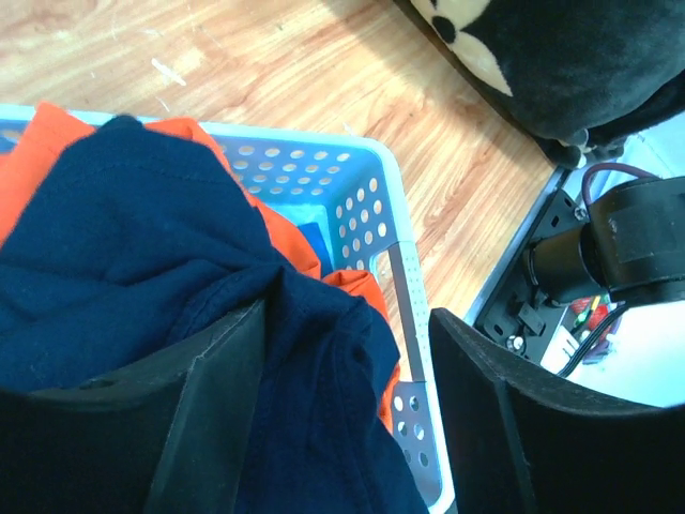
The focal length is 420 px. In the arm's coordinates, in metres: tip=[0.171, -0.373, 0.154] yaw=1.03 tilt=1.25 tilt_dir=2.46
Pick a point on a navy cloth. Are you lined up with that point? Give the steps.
Navy cloth: at (139, 236)
Spot straight below the gripper: (346, 312)
Error right in the picture ≈ -0.071 m
Error up in the picture ≈ 0.015 m
Picture right, in the arm's axes = (cos(yaw), sin(yaw)) = (cos(1.03), sin(1.03)) = (0.515, 0.857)
Picture up, in the arm's axes = (-sin(yaw), cos(yaw)) = (-0.857, 0.515)
Move = error right · picture right + error up · picture up = -0.071 · (0.515, 0.857) + 0.015 · (-0.857, 0.515) = (-0.049, -0.053) m
Goal = tip + move = (0.171, -0.373) + (-0.049, -0.053) = (0.122, -0.426) m
Distance to move = √((-0.049)² + (-0.053)²) = 0.072 m
Lined up (within 0.02 m)? 0.072 ≥ 0.02, so no
